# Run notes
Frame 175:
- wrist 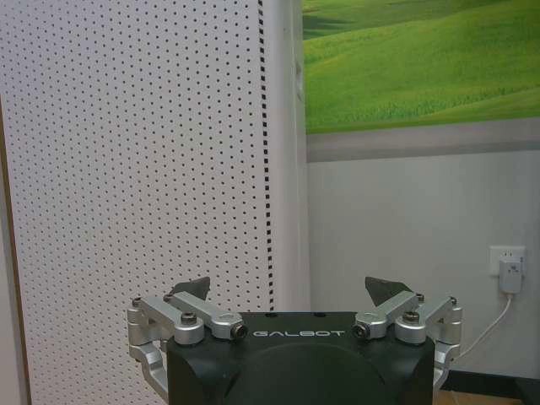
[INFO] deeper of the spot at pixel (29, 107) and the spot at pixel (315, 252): The spot at pixel (315, 252).
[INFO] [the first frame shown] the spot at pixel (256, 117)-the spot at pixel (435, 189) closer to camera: The spot at pixel (256, 117).
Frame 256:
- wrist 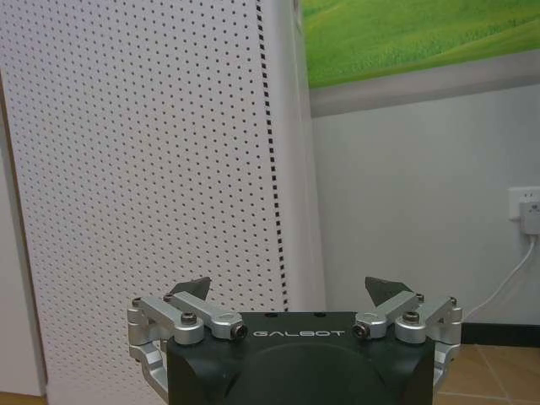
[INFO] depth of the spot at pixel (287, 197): 51 cm.
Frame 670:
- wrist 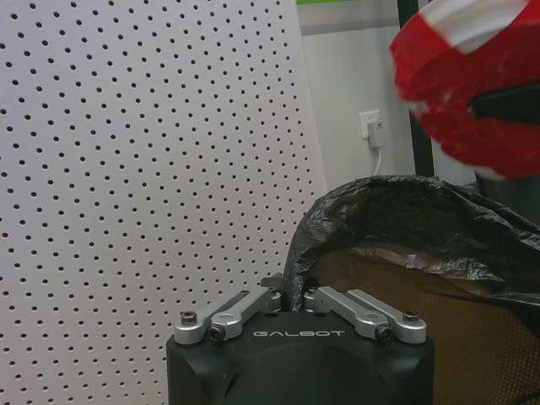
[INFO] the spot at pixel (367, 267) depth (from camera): 27 cm.
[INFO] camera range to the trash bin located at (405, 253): 27 cm.
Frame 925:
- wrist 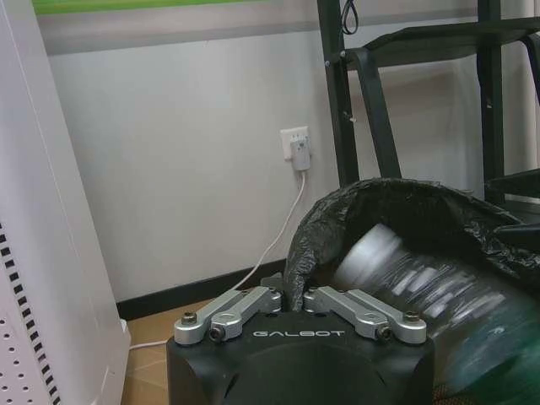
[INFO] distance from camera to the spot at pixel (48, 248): 37 cm.
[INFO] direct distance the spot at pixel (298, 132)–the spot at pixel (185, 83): 33 cm.
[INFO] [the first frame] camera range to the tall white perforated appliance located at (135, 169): 56 cm.
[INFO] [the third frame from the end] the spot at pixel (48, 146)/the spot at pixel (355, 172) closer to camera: The spot at pixel (48, 146).
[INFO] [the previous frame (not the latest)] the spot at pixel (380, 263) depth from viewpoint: 27 cm.
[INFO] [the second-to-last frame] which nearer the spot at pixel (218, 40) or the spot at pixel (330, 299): The spot at pixel (330, 299).
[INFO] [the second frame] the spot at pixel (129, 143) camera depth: 56 cm.
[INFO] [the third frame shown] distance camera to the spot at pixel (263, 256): 42 cm.
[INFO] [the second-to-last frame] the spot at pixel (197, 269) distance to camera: 39 cm.
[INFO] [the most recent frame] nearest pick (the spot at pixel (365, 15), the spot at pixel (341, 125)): The spot at pixel (341, 125).
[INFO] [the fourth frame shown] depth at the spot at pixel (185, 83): 84 cm.
